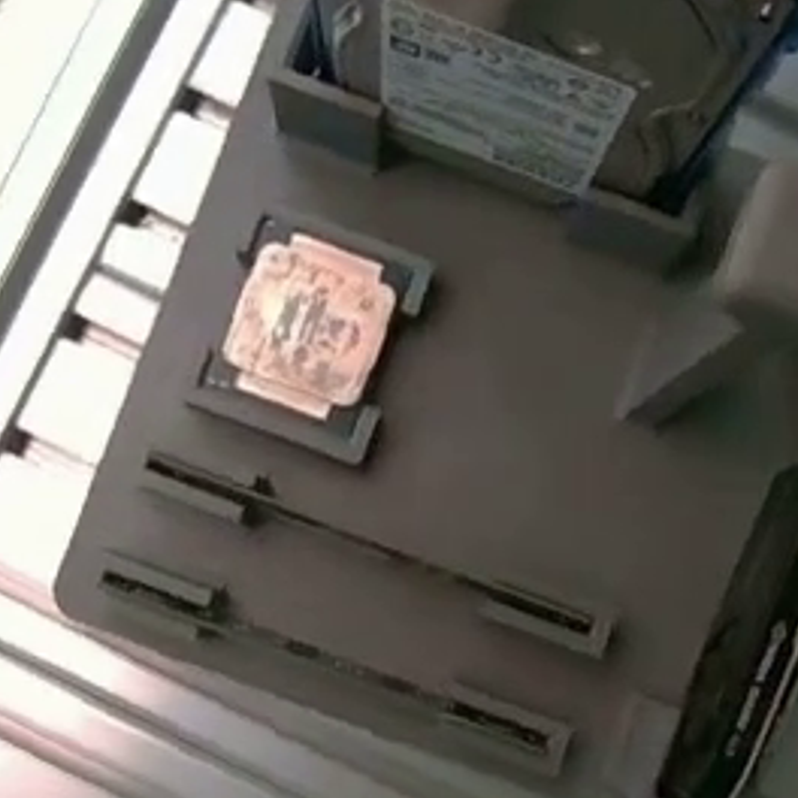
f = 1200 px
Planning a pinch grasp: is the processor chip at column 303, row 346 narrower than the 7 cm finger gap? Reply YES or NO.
YES
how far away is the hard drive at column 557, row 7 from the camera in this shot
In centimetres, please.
approx. 24.8 cm
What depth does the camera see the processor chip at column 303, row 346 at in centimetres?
approx. 35.0 cm
